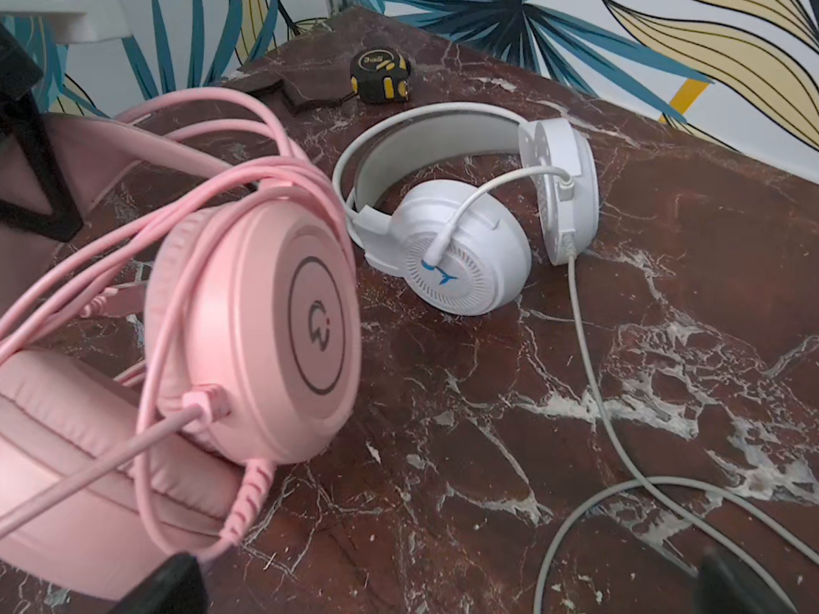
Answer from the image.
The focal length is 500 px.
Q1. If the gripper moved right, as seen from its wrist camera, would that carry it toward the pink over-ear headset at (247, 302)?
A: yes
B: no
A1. B

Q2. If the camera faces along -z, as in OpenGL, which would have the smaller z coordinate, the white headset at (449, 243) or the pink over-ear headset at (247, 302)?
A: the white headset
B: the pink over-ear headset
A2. A

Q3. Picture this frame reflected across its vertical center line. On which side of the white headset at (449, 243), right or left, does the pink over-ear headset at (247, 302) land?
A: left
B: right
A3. B

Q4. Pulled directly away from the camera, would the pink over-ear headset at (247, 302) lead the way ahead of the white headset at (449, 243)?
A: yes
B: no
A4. B

